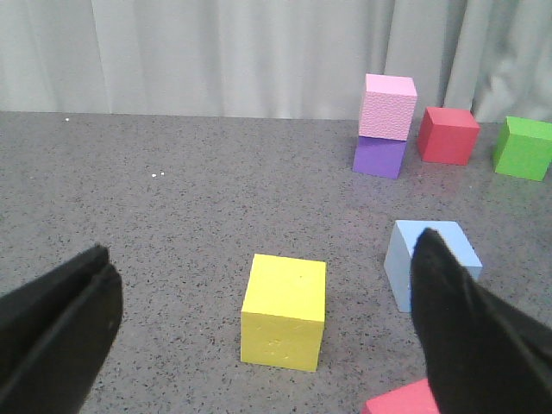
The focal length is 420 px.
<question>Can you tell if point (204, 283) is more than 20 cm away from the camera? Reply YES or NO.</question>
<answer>YES</answer>
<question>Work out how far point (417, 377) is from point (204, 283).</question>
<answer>approximately 20 cm</answer>
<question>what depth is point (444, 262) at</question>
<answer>approximately 9 cm</answer>
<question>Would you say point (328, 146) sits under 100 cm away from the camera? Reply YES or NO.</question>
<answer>YES</answer>
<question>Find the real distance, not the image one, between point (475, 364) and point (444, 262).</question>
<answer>approximately 2 cm</answer>
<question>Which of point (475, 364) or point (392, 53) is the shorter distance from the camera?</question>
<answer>point (475, 364)</answer>
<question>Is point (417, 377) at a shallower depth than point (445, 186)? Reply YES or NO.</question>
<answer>YES</answer>
